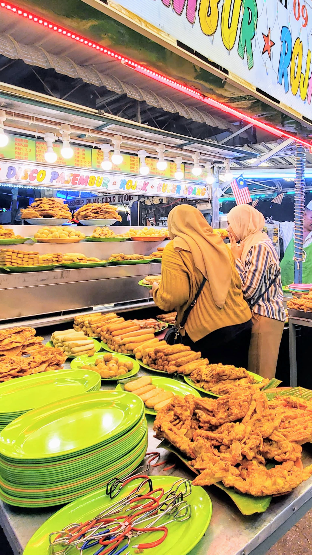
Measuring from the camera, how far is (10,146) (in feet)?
19.3

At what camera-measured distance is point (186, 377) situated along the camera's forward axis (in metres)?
2.06

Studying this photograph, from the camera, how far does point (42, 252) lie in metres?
3.91

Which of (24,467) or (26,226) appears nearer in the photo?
(24,467)

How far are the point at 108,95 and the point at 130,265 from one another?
246 centimetres

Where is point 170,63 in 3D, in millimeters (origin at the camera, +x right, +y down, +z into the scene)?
(114, -1646, 2681)

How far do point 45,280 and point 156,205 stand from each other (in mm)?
10752

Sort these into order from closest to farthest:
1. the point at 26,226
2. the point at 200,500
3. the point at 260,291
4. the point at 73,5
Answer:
1. the point at 200,500
2. the point at 73,5
3. the point at 260,291
4. the point at 26,226

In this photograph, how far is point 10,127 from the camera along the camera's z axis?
5.88 meters

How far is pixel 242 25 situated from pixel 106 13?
4.57ft

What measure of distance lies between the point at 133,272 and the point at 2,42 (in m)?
2.69

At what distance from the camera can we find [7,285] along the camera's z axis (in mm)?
3286

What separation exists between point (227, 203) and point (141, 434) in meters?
16.6

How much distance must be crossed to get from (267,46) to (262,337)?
8.96ft

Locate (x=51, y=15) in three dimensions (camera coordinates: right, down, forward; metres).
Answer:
(-0.62, -1.57, 2.12)

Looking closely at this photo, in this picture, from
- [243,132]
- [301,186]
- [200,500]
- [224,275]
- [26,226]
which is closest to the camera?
[200,500]

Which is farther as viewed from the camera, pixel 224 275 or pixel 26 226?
pixel 26 226

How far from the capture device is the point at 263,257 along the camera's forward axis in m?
3.49

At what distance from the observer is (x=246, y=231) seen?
12.1 ft

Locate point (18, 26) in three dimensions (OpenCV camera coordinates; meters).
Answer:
(-1.40, -2.57, 3.64)

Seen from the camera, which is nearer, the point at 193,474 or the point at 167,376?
the point at 193,474

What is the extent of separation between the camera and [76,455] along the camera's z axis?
3.89 ft

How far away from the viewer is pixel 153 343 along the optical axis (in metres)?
2.57
